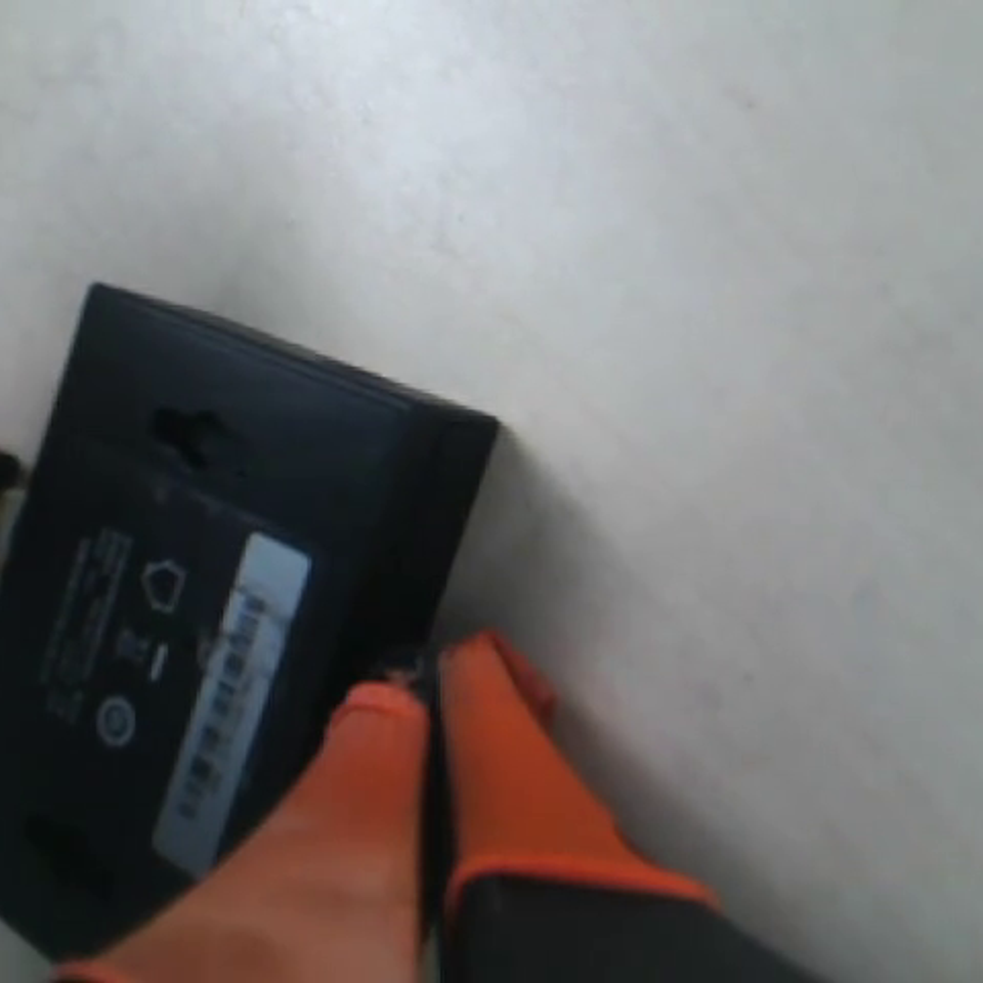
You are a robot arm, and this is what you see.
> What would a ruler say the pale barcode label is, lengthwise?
~3.8 cm
